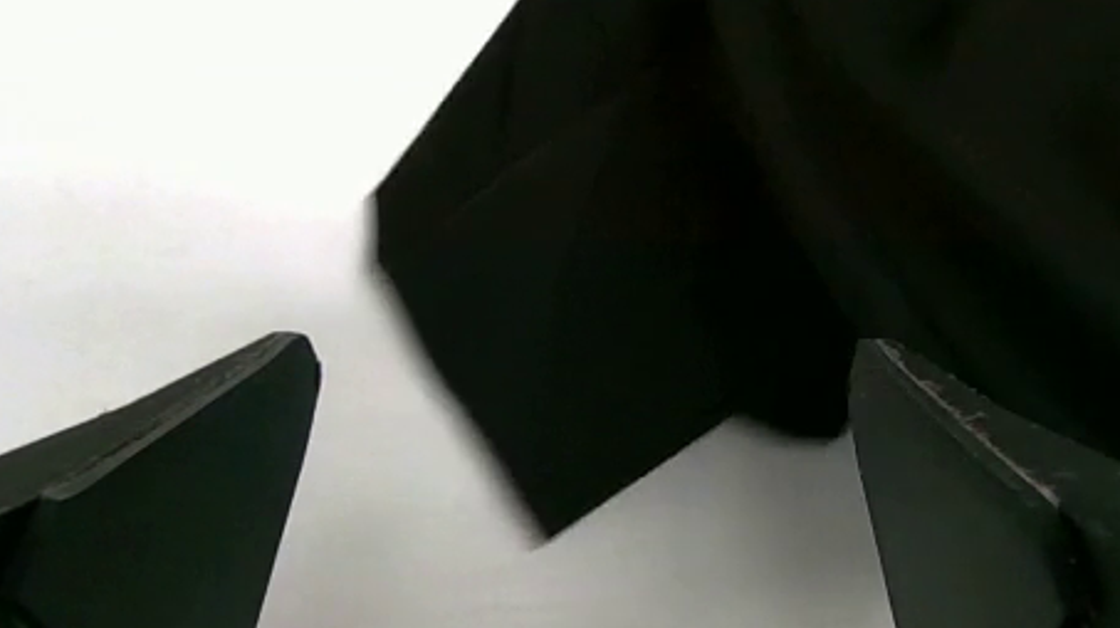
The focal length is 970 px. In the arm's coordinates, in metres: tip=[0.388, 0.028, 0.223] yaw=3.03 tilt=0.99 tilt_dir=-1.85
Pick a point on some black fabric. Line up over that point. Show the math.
Black fabric: pixel (913, 48)
Spot straight below the gripper: (465, 343)
Offset right in the image ≈ 0.152 m
Offset up in the image ≈ 0.105 m
Image right, in the arm's axes = (cos(yaw), sin(yaw)) = (cos(3.03), sin(3.03)) = (-0.994, 0.111)
Image up, in the arm's axes = (-sin(yaw), cos(yaw)) = (-0.111, -0.994)
Move = offset right × image right + offset up × image up = 0.152 × (-0.994, 0.111) + 0.105 × (-0.111, -0.994) = (-0.163, -0.087) m
New position = tip + move = (0.388, 0.028) + (-0.163, -0.087) = (0.225, -0.059) m
Length of the move = √((-0.163)² + (-0.087)²) = 0.185 m
Already lined up (within 0.02 m)? 0.185 ≥ 0.02, so no
